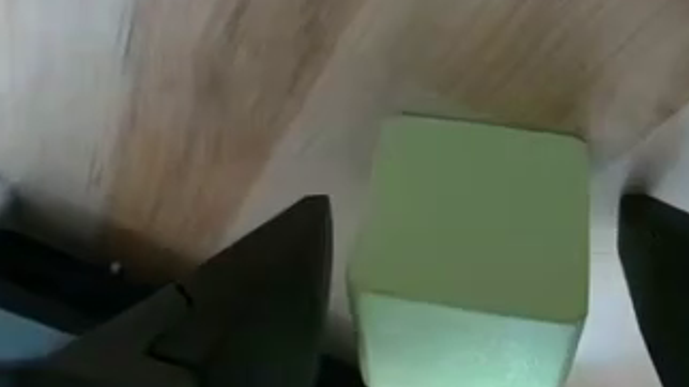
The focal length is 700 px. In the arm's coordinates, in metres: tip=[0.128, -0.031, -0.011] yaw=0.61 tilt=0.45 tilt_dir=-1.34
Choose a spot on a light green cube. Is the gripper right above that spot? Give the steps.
Light green cube: pixel (476, 259)
Where the gripper would land: (477, 228)
Error right in the image ~ 0.000 m
Error up in the image ~ 0.016 m (measured in the arm's xy plane; from this camera angle, the point appears below the landing spot)
Image right, in the arm's axes = (cos(yaw), sin(yaw)) = (cos(0.61), sin(0.61)) = (0.820, 0.573)
Image up, in the arm's axes = (-sin(yaw), cos(yaw)) = (-0.573, 0.820)
Move = error right * image right + error up * image up = 0.000 * (0.820, 0.573) + 0.016 * (-0.573, 0.820) = (-0.009, 0.013) m
Target = tip + move = (0.128, -0.031) + (-0.009, 0.013) = (0.119, -0.018) m
Distance to move = sqrt((-0.009)**2 + 0.013**2) = 0.016 m
Lined up (within 0.02 m)? 0.016 < 0.02, so yes
